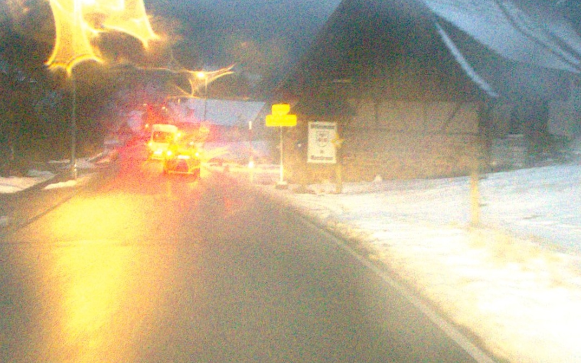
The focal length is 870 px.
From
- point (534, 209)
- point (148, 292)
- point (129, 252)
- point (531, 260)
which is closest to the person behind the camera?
point (148, 292)

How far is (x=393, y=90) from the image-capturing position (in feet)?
109

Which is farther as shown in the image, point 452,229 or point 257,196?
point 257,196

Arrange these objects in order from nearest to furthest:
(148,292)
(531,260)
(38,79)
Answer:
(148,292)
(531,260)
(38,79)

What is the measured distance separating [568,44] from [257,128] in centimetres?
2480

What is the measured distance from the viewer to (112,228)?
52.2 ft

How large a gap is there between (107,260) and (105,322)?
3.93m

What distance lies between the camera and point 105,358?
6432 millimetres

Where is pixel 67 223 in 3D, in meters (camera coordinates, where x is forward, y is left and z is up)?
(17.12, 4.33, -0.77)

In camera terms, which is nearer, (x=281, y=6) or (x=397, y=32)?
(x=281, y=6)

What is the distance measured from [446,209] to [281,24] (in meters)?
13.3

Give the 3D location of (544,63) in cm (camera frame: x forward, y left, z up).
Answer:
(3624, -1065, 469)

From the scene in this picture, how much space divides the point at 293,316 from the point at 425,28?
25954 millimetres

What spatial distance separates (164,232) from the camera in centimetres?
1444

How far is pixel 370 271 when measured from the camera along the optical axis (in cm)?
1073

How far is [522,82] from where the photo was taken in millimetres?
35084

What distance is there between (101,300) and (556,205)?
11514 mm

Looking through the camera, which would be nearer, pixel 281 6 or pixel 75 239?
pixel 75 239

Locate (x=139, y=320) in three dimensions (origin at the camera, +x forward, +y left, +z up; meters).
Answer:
(7.57, 1.29, -1.13)

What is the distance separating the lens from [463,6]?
37910mm

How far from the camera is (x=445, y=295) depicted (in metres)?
8.92

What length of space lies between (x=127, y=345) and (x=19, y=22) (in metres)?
30.2

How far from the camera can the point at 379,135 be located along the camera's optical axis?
33782 millimetres
